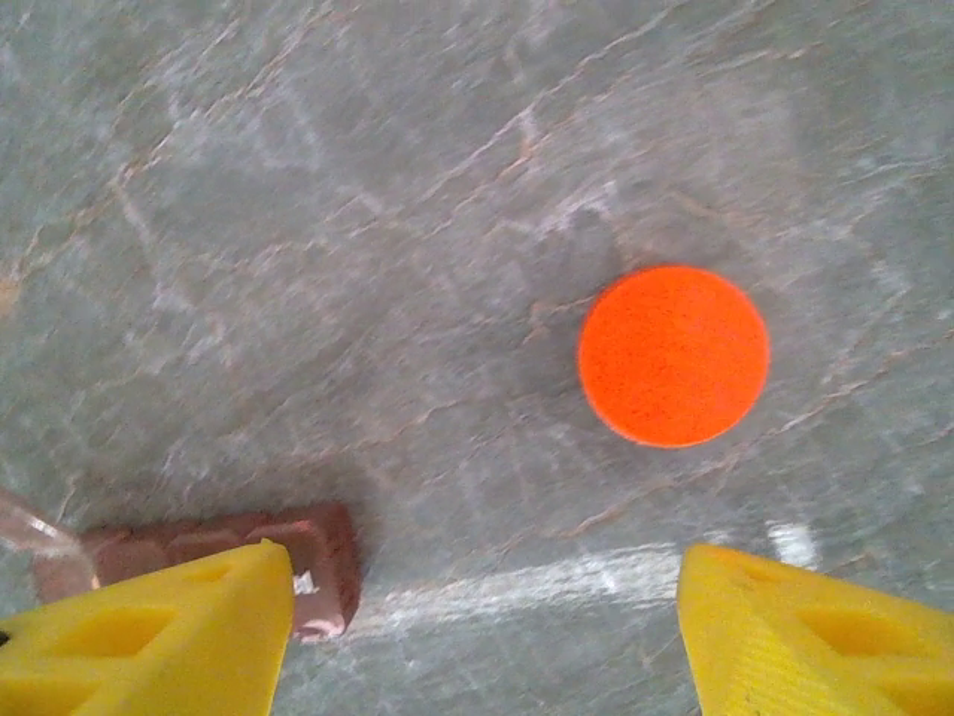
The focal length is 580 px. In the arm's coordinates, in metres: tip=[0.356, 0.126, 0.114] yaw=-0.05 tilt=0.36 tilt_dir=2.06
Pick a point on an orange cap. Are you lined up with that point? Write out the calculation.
Orange cap: at (674, 342)
Where the gripper would land: (541, 418)
Error right in the image ≈ 0.038 m
Error up in the image ≈ 0.028 m
Image right, in the arm's axes = (cos(yaw), sin(yaw)) = (cos(-0.05), sin(-0.05)) = (0.999, -0.050)
Image up, in the arm's axes = (-sin(yaw), cos(yaw)) = (0.050, 0.999)
Move = error right × image right + error up × image up = 0.038 × (0.999, -0.050) + 0.028 × (0.050, 0.999) = (0.039, 0.026) m
Goal = tip + move = (0.356, 0.126) + (0.039, 0.026) = (0.395, 0.152) m
Length of the move = √(0.039² + 0.026²) = 0.047 m
Lined up (within 0.02 m)? 0.047 ≥ 0.02, so no
